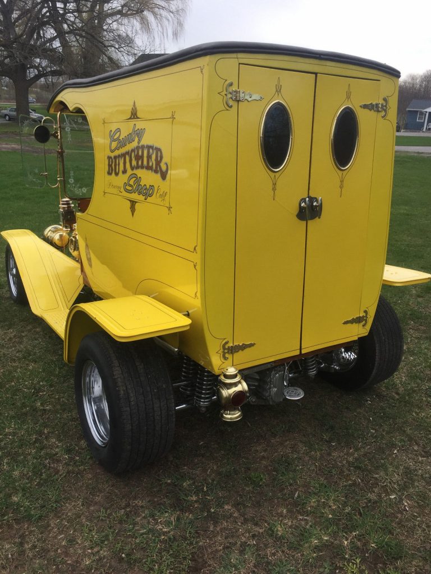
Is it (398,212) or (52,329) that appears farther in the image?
(398,212)

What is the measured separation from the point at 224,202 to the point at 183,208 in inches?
9.7

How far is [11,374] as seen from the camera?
3861mm

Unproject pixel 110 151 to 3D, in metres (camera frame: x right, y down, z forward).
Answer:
(-0.73, -0.94, 3.21)

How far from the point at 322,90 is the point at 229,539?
7.88ft

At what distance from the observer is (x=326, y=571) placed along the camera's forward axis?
220cm

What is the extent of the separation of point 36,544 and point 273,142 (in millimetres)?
2368

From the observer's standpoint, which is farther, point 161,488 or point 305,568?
point 161,488

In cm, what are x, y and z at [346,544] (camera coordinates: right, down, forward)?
(66, 131, 235)

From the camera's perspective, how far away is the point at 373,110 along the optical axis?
2.71 m

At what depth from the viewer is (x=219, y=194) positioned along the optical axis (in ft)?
7.57

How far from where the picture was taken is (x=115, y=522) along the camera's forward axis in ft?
8.02

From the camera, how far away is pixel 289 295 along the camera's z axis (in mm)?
2727

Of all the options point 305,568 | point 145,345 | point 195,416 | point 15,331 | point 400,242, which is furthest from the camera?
point 400,242

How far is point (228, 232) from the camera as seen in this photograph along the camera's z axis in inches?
94.4

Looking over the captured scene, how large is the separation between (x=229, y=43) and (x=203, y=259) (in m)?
1.02

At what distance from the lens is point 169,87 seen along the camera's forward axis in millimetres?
2449

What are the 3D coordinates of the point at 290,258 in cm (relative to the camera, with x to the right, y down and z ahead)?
(43, -16, 266)

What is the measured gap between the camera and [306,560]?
88.7 inches

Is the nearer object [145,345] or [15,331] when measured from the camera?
[145,345]

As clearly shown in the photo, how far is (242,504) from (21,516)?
3.90ft

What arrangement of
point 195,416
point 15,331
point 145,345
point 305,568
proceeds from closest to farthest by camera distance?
point 305,568 < point 145,345 < point 195,416 < point 15,331

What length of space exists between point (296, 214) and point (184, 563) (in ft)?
6.17
